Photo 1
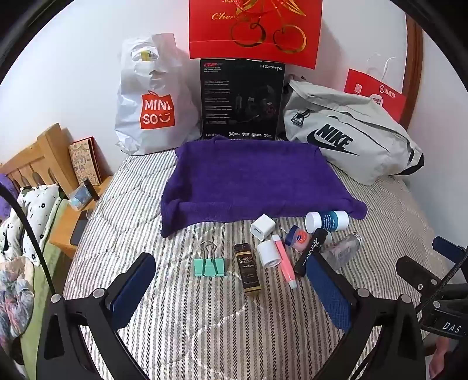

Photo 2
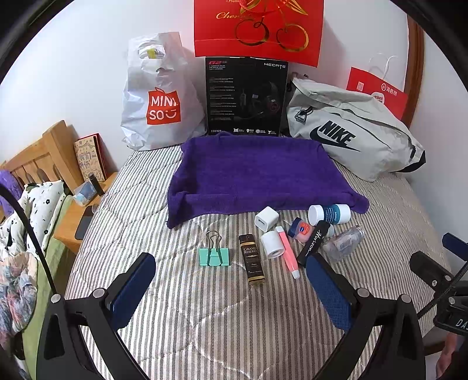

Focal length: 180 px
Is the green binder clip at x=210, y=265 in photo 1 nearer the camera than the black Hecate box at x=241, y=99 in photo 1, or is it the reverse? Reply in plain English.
It looks like the green binder clip is nearer.
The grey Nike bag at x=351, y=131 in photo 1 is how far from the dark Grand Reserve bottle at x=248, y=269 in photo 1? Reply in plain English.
Straight line: 0.383 m.
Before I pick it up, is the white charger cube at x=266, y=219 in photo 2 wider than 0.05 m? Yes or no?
No.
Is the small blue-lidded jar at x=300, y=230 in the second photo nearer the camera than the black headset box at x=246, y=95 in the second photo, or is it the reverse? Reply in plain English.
The small blue-lidded jar is closer to the camera.
